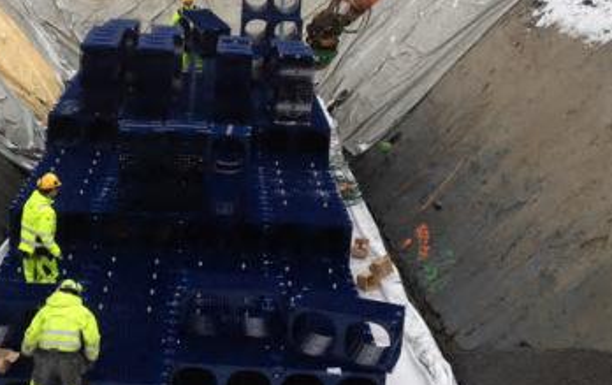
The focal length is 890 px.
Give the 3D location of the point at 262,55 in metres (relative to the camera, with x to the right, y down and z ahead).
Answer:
(-0.68, -2.15, 13.95)

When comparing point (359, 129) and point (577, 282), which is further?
point (359, 129)

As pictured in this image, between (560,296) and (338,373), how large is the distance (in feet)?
7.29

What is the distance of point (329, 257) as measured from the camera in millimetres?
9909

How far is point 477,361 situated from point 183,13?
8665 mm

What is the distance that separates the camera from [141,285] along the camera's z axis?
9.03 m

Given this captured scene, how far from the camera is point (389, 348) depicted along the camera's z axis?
8329 millimetres

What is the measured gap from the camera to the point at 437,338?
986 cm

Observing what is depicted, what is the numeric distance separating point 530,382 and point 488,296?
5.03 ft

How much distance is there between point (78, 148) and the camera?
11.7 meters

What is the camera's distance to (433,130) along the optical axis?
13765 mm

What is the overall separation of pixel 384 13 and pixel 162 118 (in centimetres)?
935

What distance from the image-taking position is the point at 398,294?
10.8 meters

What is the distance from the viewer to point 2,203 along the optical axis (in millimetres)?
11962

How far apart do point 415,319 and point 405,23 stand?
8.93 metres

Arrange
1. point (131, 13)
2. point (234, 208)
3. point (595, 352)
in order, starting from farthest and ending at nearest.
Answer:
point (131, 13) → point (234, 208) → point (595, 352)

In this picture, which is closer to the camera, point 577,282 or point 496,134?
point 577,282

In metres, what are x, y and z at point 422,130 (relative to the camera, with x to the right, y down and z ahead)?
(1.80, -0.96, 14.09)

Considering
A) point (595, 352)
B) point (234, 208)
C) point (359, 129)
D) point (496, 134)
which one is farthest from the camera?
point (359, 129)

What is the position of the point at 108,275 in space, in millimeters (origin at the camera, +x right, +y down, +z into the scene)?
(-2049, 859, 9169)

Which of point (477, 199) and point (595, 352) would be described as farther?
point (477, 199)

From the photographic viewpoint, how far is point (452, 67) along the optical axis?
1490cm

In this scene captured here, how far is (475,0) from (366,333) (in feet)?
27.7
